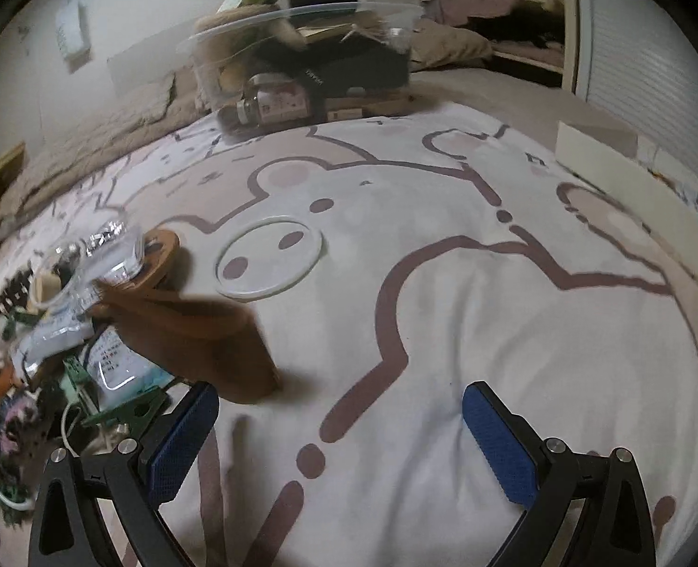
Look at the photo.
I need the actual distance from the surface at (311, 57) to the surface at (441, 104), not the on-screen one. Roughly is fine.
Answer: about 23 centimeters
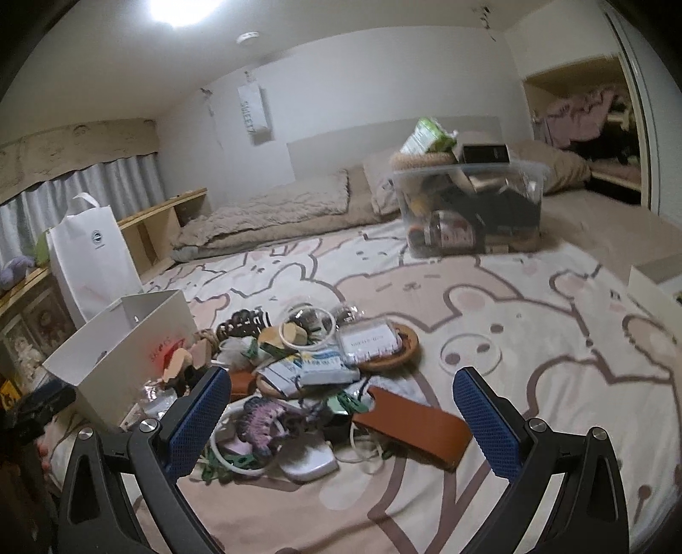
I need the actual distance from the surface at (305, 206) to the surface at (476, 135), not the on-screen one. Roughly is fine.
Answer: about 87 centimeters
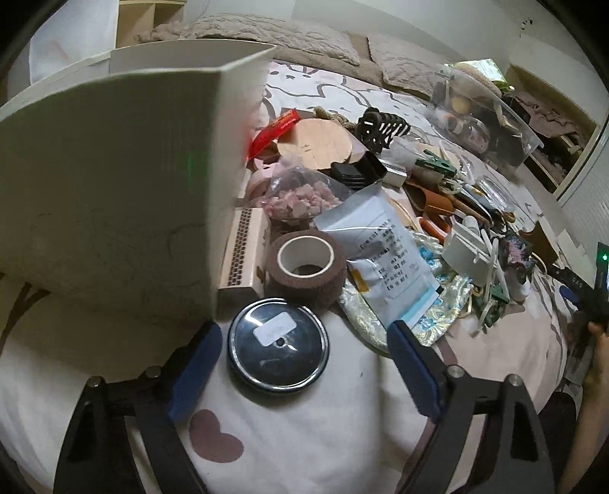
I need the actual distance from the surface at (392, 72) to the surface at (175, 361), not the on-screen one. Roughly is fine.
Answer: about 103 centimeters
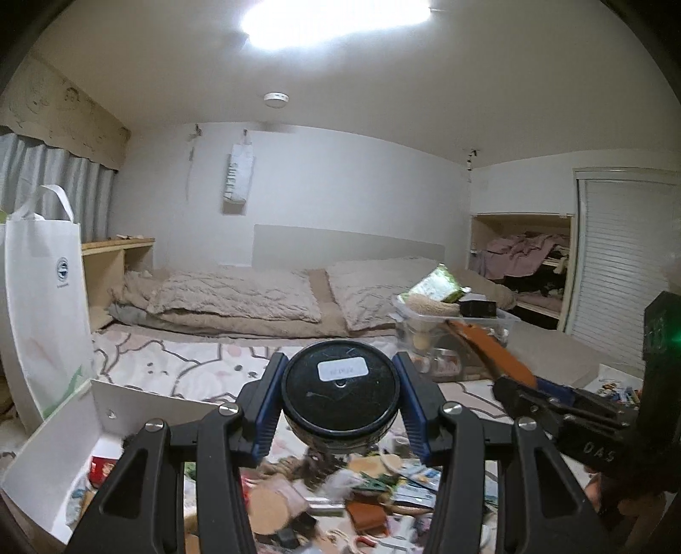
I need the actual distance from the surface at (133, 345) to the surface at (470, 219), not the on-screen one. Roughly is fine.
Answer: about 197 centimeters
